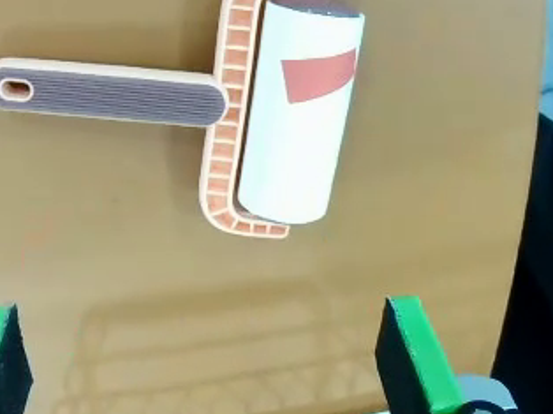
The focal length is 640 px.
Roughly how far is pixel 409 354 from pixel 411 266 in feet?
0.914

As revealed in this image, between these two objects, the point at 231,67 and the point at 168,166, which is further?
the point at 168,166

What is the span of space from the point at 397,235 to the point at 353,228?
0.100 feet

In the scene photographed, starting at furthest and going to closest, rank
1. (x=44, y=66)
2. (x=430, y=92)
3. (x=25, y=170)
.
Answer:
(x=430, y=92)
(x=25, y=170)
(x=44, y=66)

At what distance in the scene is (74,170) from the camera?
314 millimetres

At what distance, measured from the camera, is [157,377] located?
38.8 cm

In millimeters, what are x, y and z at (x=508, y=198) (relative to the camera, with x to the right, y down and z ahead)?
(149, -3, 394)

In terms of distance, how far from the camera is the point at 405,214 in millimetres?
377

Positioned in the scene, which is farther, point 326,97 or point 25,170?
point 25,170

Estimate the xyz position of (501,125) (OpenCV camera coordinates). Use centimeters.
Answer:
(13.6, -4.6, 36.7)

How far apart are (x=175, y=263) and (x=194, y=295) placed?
25mm

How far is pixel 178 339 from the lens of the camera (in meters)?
0.378

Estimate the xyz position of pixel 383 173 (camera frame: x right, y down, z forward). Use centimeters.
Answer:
(6.1, -1.8, 36.0)

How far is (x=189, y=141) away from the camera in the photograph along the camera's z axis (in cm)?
32.3

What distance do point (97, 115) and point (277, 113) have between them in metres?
0.081

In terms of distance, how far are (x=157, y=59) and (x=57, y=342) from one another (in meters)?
0.180

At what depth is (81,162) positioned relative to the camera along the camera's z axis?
0.313m

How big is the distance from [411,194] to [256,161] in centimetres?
12.2

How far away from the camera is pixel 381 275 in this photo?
0.394 meters

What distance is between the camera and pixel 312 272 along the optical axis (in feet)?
1.242

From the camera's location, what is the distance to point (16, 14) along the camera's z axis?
0.891 feet

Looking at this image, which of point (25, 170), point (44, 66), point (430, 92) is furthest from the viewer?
point (430, 92)

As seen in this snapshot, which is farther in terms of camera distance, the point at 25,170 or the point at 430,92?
the point at 430,92
